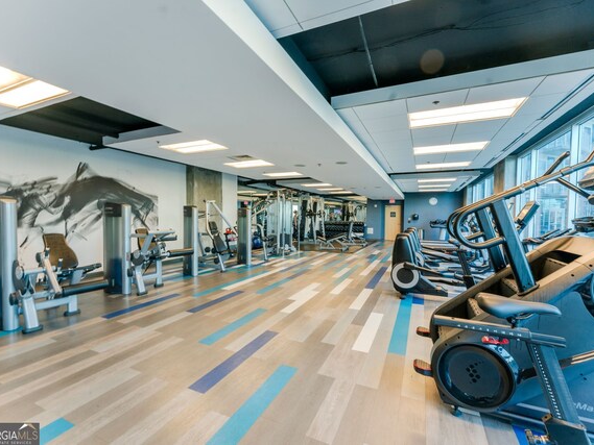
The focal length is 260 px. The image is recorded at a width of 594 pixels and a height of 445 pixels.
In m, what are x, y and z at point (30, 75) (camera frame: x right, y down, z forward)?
(-2.47, -1.37, 2.55)

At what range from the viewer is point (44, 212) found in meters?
5.03

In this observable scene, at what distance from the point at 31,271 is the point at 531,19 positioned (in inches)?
222

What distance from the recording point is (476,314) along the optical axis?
178 centimetres

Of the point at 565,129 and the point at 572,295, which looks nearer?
the point at 572,295

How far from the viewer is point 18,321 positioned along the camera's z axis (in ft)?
9.99

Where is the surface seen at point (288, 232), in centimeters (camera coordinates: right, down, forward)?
(-26, 37, 928)

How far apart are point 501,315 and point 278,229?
7.52 metres

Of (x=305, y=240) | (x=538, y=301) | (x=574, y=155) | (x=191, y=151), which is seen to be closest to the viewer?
(x=538, y=301)

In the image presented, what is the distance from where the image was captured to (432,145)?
5.23m

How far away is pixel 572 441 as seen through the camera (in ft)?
3.86

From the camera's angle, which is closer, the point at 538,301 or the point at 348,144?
the point at 538,301

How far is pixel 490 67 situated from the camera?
2.96m

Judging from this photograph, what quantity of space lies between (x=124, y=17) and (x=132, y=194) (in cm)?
543

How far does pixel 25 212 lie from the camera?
478 cm

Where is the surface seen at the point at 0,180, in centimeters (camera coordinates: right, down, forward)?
(-481, -68, 448)

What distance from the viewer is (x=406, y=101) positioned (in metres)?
3.23

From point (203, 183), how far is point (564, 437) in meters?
8.24

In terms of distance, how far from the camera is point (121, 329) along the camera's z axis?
9.69 feet

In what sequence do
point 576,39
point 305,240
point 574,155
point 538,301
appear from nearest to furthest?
1. point 538,301
2. point 576,39
3. point 574,155
4. point 305,240

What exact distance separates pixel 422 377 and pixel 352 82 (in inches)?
135

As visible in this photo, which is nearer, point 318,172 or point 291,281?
point 291,281

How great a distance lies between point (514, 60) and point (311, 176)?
582cm
